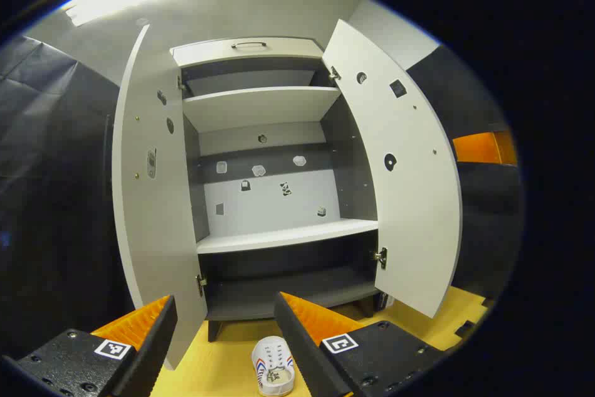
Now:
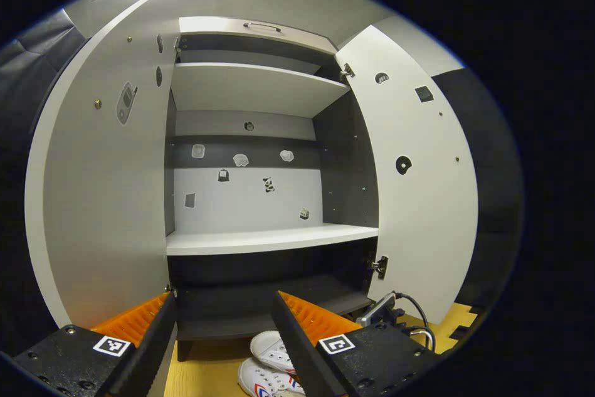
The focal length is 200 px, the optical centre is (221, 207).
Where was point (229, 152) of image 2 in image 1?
[247, 164]
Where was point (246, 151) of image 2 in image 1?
[262, 161]
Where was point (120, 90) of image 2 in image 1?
[146, 158]
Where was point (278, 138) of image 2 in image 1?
[289, 146]
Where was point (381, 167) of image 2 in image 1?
[373, 165]
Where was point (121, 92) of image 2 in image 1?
[146, 159]
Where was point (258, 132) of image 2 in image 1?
[271, 143]
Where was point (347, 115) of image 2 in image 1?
[344, 116]
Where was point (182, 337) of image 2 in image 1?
[213, 318]
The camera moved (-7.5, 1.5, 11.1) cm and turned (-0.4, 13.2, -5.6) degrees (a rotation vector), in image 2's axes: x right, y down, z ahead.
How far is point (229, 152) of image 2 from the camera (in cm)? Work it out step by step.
Same point in image 1: (247, 164)
Lens distortion: too large to triangulate
Depth ~ 59.5 cm
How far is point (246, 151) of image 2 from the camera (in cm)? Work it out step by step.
Same point in image 1: (262, 161)
Lens distortion: too large to triangulate
Depth ~ 60.3 cm
